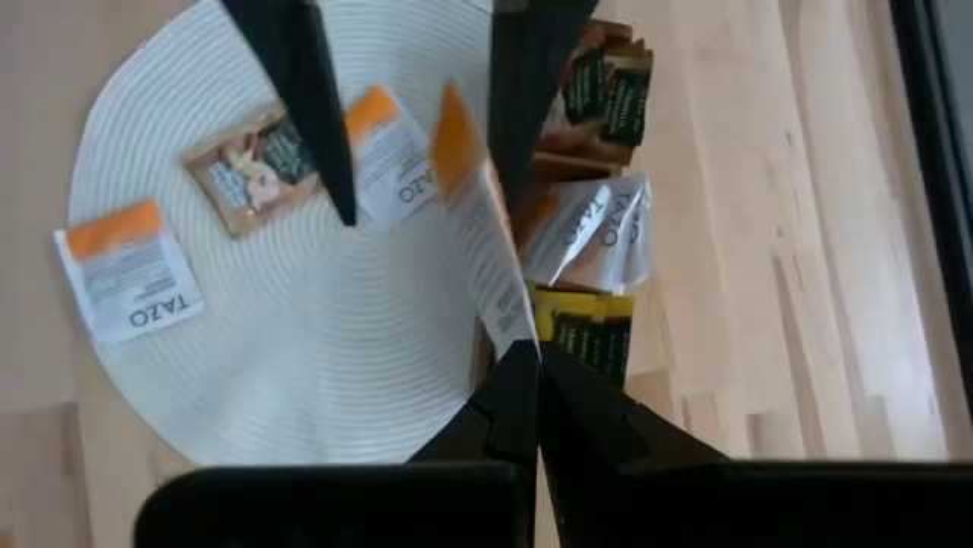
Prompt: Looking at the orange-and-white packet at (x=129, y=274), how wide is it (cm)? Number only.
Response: 6.9

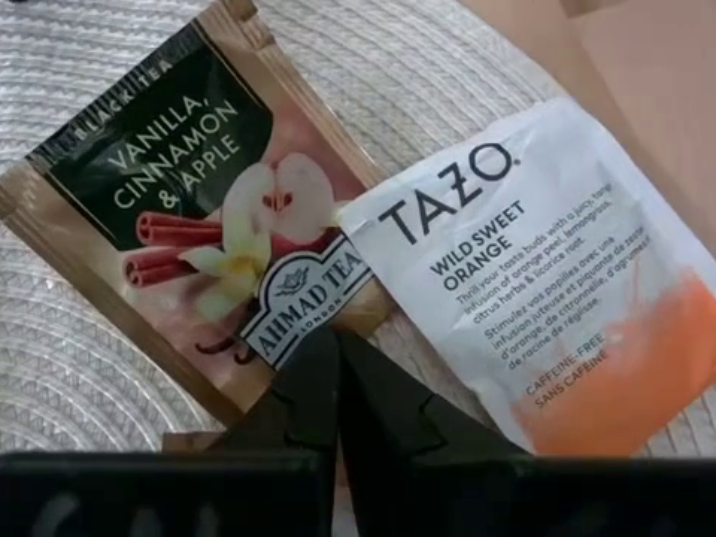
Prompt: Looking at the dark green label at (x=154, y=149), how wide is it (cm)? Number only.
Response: 3.7

